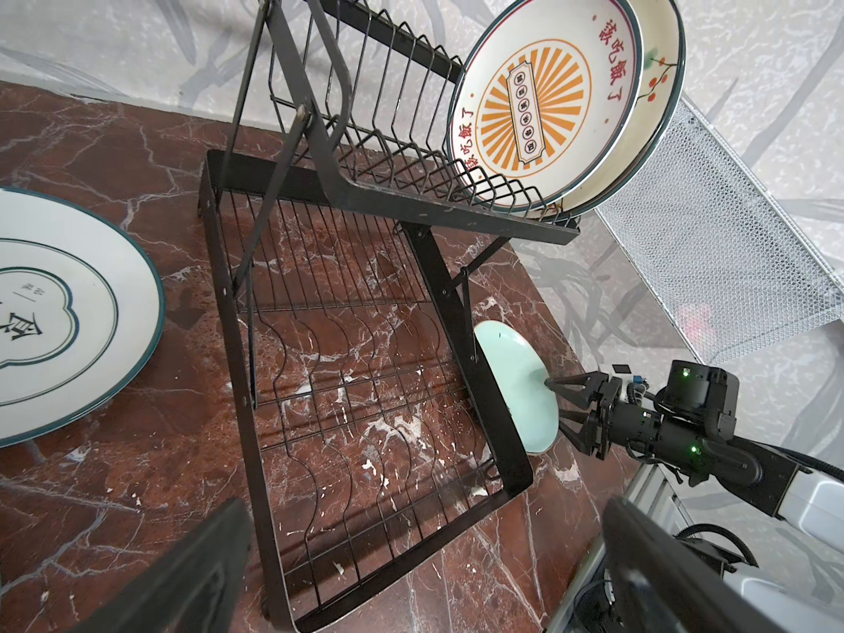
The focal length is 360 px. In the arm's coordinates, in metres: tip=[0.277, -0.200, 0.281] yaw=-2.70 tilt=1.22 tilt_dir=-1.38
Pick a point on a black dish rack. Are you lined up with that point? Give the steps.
Black dish rack: at (491, 383)
Going straight down, the gripper lands at: (222, 581)
Error right in the picture ≈ 0.239 m
Error up in the picture ≈ 0.199 m
Picture right, in the arm's axes = (cos(yaw), sin(yaw)) = (cos(-2.70), sin(-2.70)) = (-0.904, -0.427)
Picture up, in the arm's axes = (-sin(yaw), cos(yaw)) = (0.427, -0.904)
Move = error right × picture right + error up × picture up = 0.239 × (-0.904, -0.427) + 0.199 × (0.427, -0.904) = (-0.131, -0.282) m
Goal = tip + move = (0.277, -0.200) + (-0.131, -0.282) = (0.146, -0.482) m
Distance to move = √((-0.131)² + (-0.282)²) = 0.311 m
Lined up (within 0.02 m)? 0.311 ≥ 0.02, so no
